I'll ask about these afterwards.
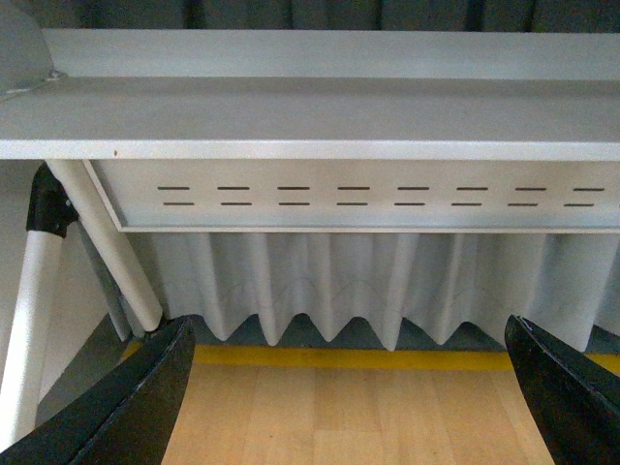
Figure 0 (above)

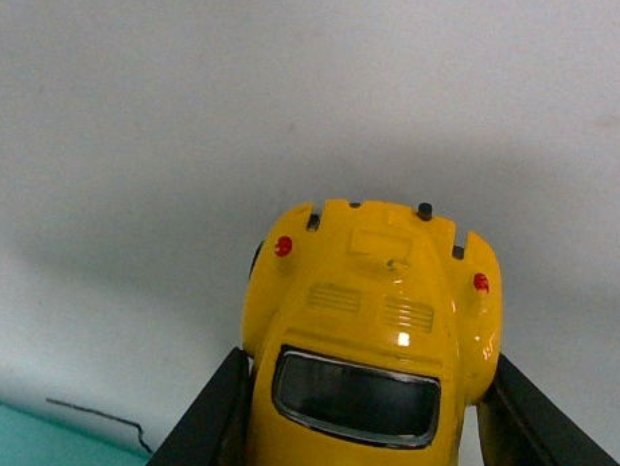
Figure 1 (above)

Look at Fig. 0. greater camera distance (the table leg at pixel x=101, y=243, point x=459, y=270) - point x=459, y=270
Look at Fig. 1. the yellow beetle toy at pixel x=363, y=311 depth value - 0.08 m
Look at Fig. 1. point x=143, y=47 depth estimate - 0.11 m
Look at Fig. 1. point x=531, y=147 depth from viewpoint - 0.10 m
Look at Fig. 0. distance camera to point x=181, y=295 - 0.78 m
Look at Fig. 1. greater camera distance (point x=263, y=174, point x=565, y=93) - point x=263, y=174
